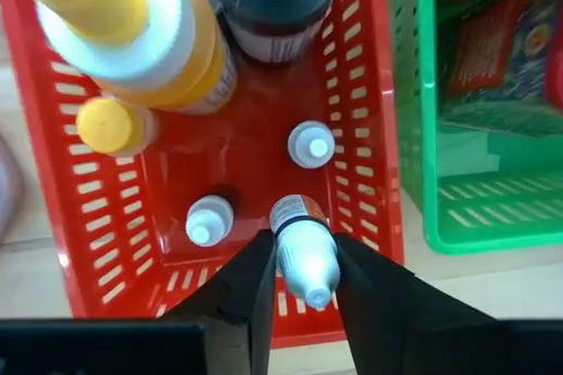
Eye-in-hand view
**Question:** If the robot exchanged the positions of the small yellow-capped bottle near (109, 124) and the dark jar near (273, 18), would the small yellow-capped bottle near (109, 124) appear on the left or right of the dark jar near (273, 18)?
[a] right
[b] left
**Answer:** a

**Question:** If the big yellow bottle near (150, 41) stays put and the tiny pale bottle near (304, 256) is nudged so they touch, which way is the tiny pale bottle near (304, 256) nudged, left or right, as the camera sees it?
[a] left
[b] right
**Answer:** a

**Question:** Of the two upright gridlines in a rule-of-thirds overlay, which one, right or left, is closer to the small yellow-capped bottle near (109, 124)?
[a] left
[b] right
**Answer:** a

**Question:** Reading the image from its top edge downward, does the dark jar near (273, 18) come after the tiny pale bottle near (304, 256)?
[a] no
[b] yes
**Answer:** a

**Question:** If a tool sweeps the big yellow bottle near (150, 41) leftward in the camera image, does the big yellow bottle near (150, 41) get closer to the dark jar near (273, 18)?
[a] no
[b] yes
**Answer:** a

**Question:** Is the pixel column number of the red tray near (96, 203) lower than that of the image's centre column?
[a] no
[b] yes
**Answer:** b

